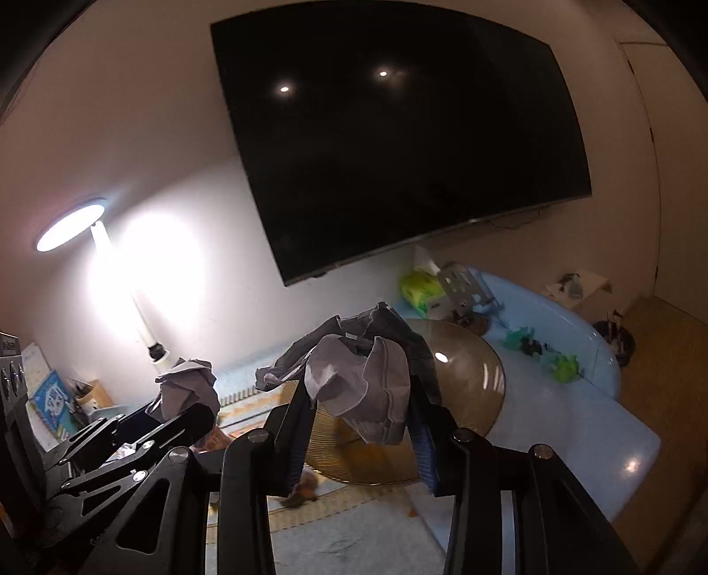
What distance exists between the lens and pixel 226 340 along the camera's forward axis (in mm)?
537

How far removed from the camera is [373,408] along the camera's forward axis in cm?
9.6

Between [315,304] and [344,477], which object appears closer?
[344,477]

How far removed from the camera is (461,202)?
462 millimetres

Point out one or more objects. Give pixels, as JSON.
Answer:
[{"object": "dark bowl", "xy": [617, 340]}]

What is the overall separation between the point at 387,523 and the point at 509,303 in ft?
1.210

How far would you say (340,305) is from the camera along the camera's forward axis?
58.6cm

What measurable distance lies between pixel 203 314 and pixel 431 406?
1.764 feet

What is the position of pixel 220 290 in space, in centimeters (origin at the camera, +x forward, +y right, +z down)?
(49.9, -27.5, -4.6)

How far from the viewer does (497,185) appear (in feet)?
1.541

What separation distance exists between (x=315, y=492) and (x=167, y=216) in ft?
1.720

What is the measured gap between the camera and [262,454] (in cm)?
6.9

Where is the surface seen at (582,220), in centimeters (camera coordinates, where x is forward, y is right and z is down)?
(71.1, 84.1, -34.8)

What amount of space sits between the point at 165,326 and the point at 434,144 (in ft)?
2.119

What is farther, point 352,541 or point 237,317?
point 237,317

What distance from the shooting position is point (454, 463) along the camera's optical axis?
0.067 metres

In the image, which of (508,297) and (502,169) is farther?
(502,169)

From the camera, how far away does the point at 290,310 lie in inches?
21.95
